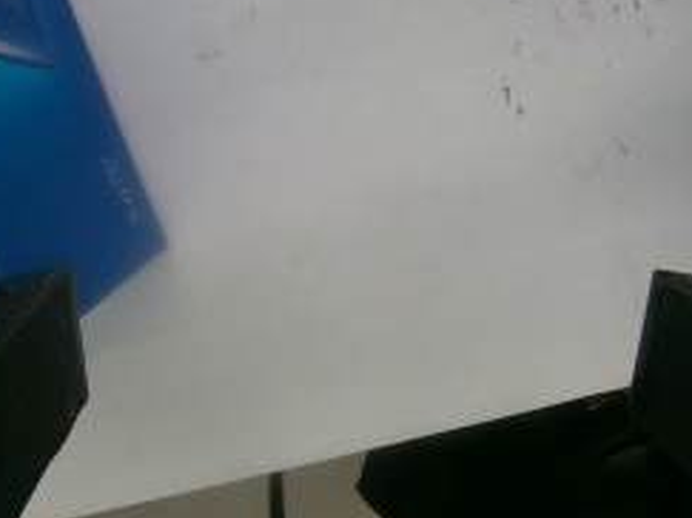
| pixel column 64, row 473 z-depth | 34.2 cm |
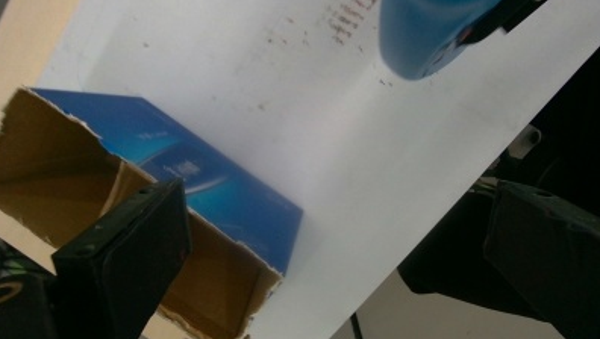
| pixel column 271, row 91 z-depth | 39.0 cm |
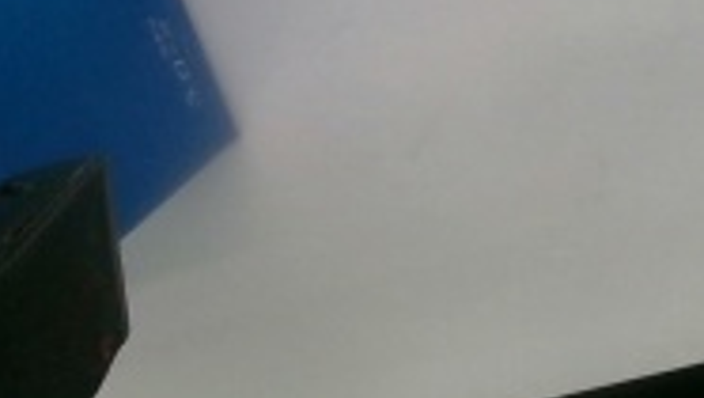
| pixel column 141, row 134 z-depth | 24.3 cm |
